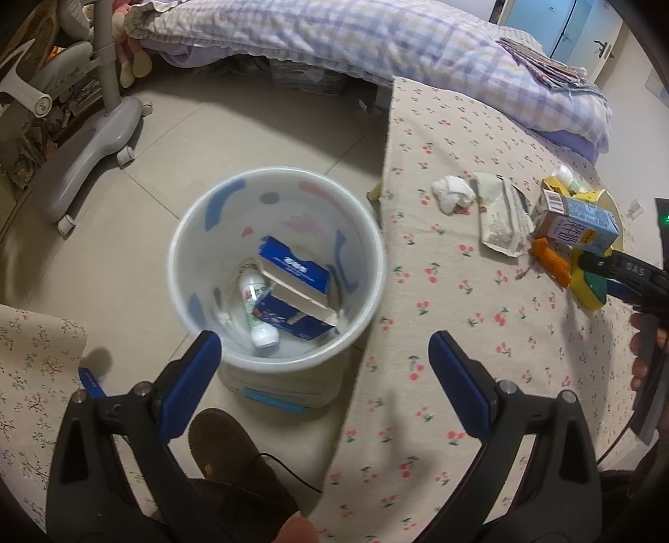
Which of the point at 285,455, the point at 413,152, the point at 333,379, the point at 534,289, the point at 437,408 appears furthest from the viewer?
the point at 285,455

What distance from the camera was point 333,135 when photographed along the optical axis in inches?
27.74

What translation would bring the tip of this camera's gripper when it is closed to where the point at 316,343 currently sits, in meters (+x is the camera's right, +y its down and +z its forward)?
(-0.010, 0.075, 0.207)

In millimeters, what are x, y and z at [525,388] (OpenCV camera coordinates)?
(175, 109, 152)

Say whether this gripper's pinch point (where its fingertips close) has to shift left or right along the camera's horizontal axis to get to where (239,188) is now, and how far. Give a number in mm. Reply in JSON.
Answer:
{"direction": "left", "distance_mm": 84}

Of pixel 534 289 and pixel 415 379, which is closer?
pixel 415 379

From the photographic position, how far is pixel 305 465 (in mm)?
374

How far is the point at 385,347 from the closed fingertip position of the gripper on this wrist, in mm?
70

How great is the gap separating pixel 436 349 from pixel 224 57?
0.997m

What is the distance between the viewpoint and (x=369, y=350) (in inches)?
7.40

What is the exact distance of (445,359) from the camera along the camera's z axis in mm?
92

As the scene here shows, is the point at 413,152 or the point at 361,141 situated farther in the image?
the point at 361,141

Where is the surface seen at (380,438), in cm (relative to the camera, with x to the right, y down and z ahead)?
(3.9, 12.4, 14.7)

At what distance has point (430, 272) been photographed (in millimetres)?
201

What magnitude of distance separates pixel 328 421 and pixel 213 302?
0.316 m

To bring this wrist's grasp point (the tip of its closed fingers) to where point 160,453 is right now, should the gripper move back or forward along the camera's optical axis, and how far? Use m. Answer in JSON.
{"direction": "back", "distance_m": 0.090}

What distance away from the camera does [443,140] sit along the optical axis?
0.267m

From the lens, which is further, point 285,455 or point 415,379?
point 285,455

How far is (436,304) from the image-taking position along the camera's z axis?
18.8 cm

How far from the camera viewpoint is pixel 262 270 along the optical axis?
28.6 centimetres

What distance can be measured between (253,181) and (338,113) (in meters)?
0.671

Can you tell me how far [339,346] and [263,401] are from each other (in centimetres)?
20.7

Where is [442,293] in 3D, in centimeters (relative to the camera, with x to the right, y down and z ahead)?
(9.5, 2.5, 19.2)

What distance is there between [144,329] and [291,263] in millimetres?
409

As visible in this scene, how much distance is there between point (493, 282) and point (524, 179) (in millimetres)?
186

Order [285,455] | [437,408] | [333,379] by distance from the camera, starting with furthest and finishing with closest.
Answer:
1. [285,455]
2. [333,379]
3. [437,408]

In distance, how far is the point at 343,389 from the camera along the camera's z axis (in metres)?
0.439
